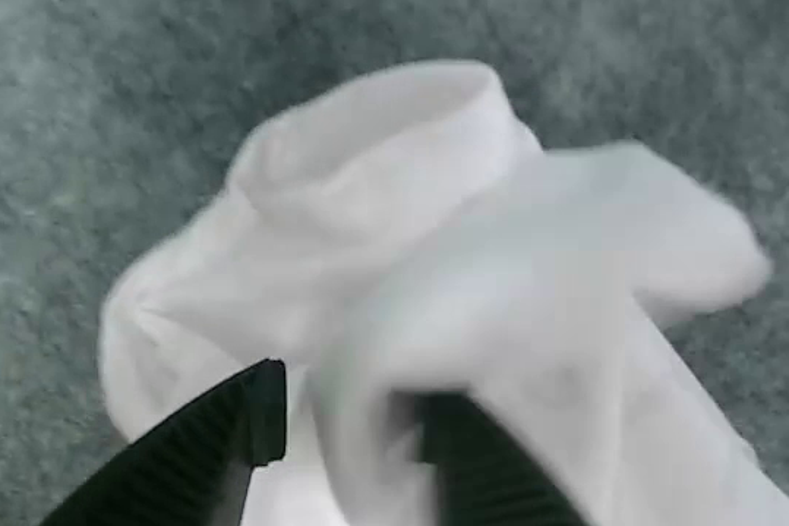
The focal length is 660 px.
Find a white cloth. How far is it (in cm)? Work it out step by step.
Position in the image: (394, 236)
Endpoints: (101, 343), (668, 343)
Size in the image = 668 - 101 = 567 px
Physical size ≈ 13.4 cm
Depth = focal length · physical size / size in the image = 660 · 13.4 / 567 = 15.6 cm
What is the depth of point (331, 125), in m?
0.141
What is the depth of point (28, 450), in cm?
18.0
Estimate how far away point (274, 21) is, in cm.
14.3
